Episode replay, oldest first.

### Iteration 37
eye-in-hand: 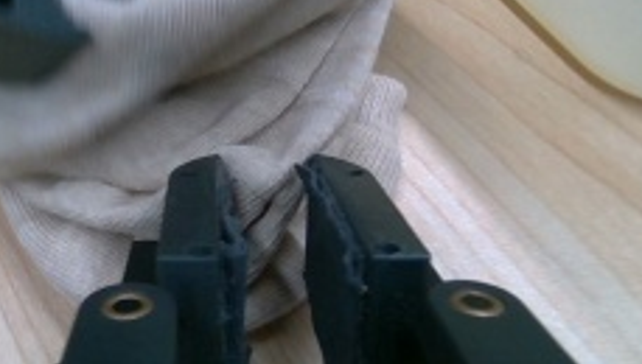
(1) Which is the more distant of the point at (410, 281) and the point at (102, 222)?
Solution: The point at (102, 222)
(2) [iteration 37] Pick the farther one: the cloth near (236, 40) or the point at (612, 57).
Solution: The point at (612, 57)
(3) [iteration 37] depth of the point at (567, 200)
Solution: ~13.5 cm

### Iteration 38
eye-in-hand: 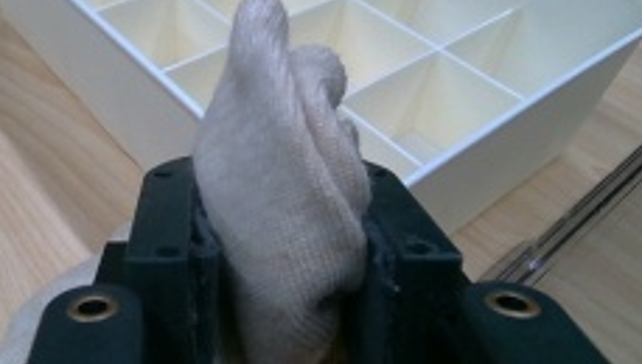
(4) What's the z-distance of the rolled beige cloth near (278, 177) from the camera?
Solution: ~8.1 cm

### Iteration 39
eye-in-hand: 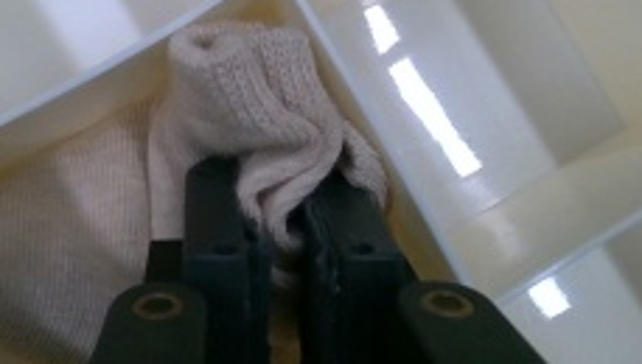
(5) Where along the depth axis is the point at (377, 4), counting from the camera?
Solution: ~13.7 cm
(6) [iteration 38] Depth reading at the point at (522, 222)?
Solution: ~28.4 cm

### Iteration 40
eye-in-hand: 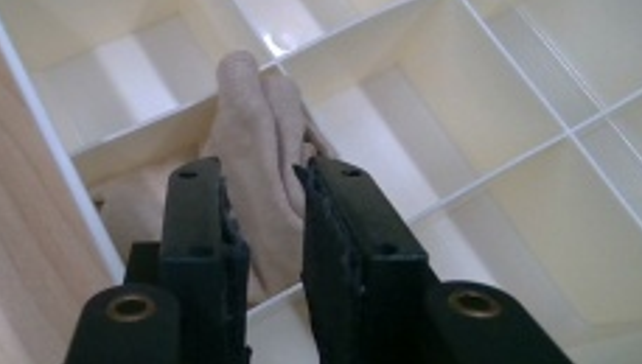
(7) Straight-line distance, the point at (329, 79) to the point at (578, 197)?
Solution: ~8.4 cm
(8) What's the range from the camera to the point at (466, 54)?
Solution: ~20.5 cm
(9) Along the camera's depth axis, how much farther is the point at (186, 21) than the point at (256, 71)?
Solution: ~6.7 cm

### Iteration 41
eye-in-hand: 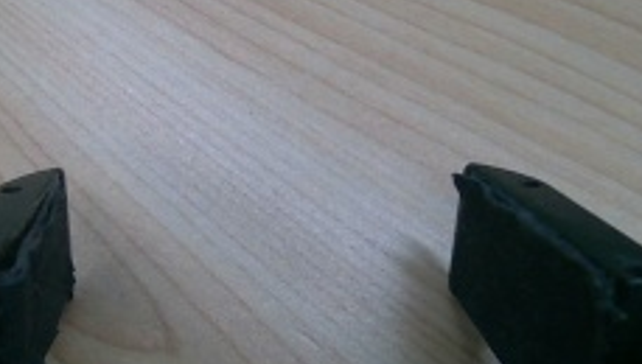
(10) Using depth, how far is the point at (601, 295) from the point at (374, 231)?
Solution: ~5.1 cm
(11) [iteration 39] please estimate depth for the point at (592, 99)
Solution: ~14.4 cm
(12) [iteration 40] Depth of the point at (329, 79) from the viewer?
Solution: ~21.2 cm
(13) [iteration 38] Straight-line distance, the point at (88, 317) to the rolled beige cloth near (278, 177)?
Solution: ~3.0 cm
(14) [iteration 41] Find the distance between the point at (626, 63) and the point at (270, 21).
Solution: ~7.8 cm
